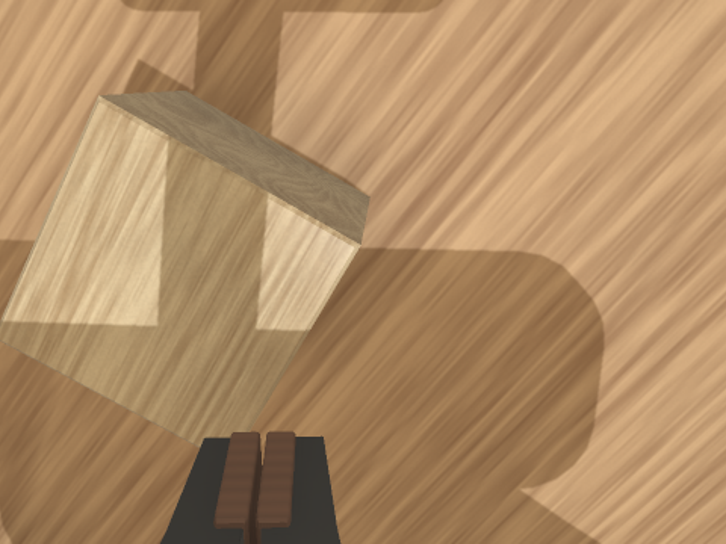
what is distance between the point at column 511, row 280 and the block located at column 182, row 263 4.1 inches.
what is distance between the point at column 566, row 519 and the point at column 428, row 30 6.4 inches.
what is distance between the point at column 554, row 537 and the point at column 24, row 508 7.3 inches.
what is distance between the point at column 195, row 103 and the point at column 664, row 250 5.6 inches.
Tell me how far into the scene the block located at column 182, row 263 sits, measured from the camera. 5.7 inches.
